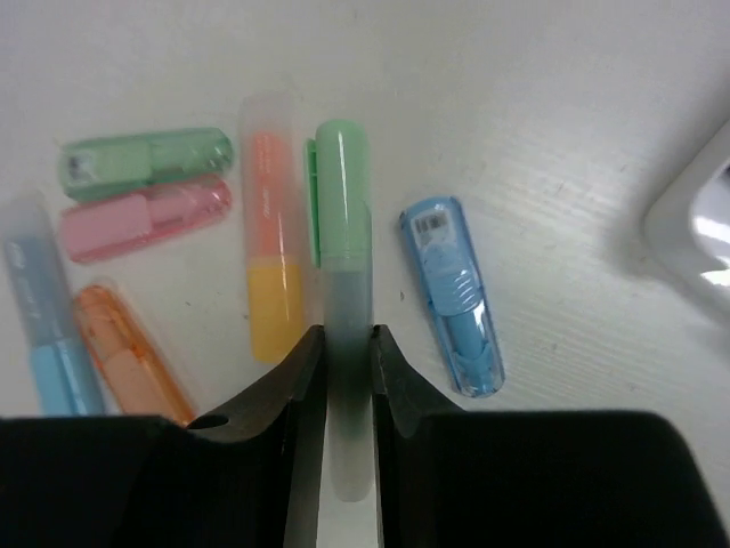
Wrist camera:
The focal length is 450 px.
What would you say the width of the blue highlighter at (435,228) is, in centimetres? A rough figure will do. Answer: I'd estimate 2 cm.
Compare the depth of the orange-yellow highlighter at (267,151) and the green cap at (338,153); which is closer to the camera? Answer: Looks like the green cap.
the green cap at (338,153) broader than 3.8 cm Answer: No.
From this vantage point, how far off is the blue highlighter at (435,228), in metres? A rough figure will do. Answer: Its depth is about 0.18 m.
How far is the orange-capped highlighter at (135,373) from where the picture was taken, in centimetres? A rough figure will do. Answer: It's roughly 20 cm from the lens.
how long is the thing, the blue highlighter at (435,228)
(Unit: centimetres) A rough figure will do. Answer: I make the blue highlighter at (435,228) about 8 cm.
